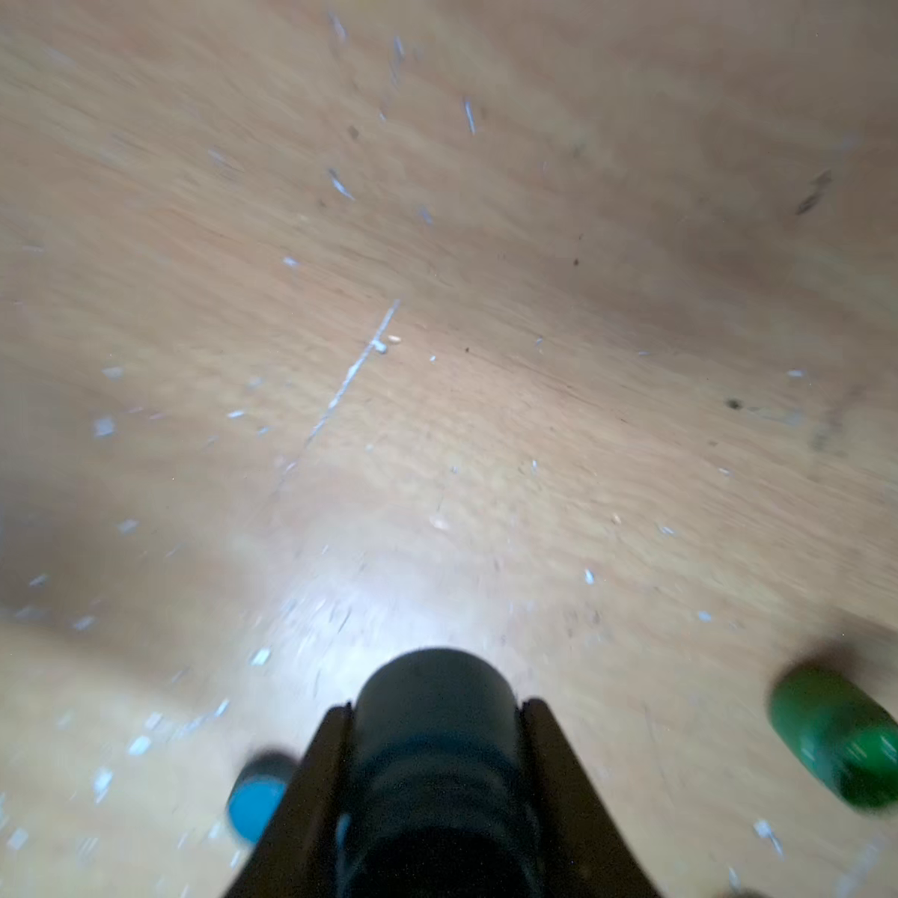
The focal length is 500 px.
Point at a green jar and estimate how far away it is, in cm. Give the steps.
Location: (838, 731)
Endpoints: (810, 771), (878, 704)
Size in pixels = sqrt((878 - 810)^2 + (771 - 704)^2) = 95 px
Physical size: about 3.1 cm
Depth = focal length * physical size / size in pixels = 500 * 3.1 / 95 = 16.3 cm
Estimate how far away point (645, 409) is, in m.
0.185
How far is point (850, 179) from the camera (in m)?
0.171
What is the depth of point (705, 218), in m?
0.175
